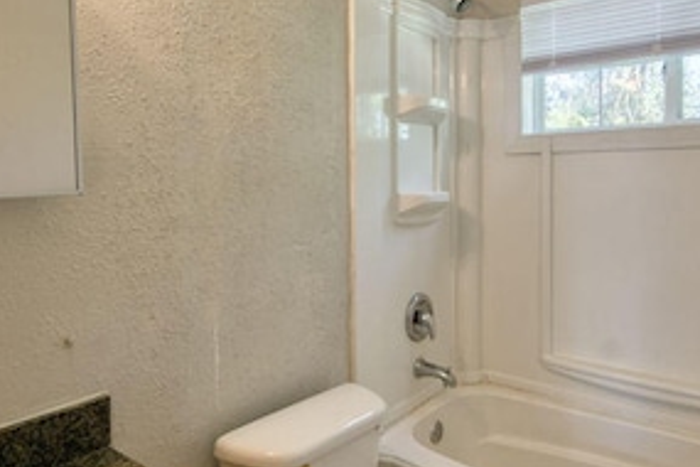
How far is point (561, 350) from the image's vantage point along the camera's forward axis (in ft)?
6.93

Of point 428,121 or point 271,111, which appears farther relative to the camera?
point 428,121

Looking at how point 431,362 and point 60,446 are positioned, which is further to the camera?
point 431,362

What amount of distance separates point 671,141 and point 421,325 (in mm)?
1083

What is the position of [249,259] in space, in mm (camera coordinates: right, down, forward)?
(-253, 55, 1425)

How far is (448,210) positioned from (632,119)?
0.76 metres

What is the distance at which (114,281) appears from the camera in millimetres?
1162

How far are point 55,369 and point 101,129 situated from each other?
0.47 m

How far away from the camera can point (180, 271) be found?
4.19 ft

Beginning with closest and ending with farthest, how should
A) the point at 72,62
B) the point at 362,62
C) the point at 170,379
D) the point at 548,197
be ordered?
the point at 72,62 → the point at 170,379 → the point at 362,62 → the point at 548,197

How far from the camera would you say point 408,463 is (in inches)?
67.0

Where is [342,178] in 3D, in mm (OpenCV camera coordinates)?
(-16, -183, 1674)

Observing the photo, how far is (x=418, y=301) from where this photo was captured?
2038 mm

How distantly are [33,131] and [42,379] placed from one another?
1.53ft

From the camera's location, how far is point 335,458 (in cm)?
139

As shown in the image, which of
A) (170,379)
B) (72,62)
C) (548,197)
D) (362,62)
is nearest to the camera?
(72,62)

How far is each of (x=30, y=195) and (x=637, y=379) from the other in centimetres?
192

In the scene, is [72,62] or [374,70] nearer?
[72,62]

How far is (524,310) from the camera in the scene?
2.20m

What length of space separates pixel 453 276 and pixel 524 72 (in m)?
0.88

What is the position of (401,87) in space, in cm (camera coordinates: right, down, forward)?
(19, -53, 186)

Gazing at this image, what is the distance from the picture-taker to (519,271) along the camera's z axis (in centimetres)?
219

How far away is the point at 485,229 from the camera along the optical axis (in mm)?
2260
